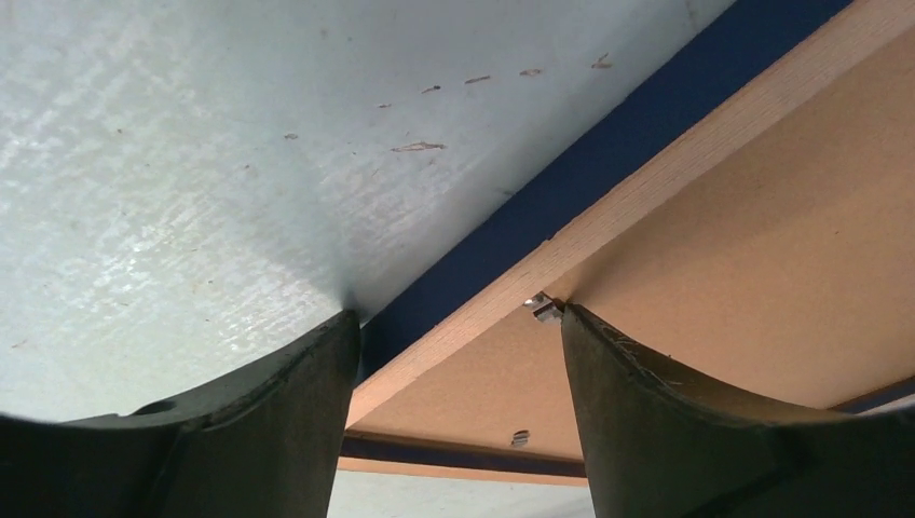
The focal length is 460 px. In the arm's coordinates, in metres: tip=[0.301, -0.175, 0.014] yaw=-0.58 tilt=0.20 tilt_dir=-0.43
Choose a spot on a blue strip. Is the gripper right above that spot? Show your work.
Blue strip: at (761, 27)
Where the gripper would land: (451, 301)
Gap right in the image ≈ 0.058 m
Gap up in the image ≈ 0.088 m
Image right, in the arm's axes = (cos(yaw), sin(yaw)) = (cos(-0.58), sin(-0.58)) = (0.836, -0.548)
Image up, in the arm's axes = (-sin(yaw), cos(yaw)) = (0.548, 0.836)
Move = gap right × image right + gap up × image up = 0.058 × (0.836, -0.548) + 0.088 × (0.548, 0.836) = (0.097, 0.042) m
New position = tip + move = (0.301, -0.175) + (0.097, 0.042) = (0.398, -0.133) m
Length of the move = √(0.097² + 0.042²) = 0.106 m
Lined up (within 0.02 m)? 0.106 ≥ 0.02, so no
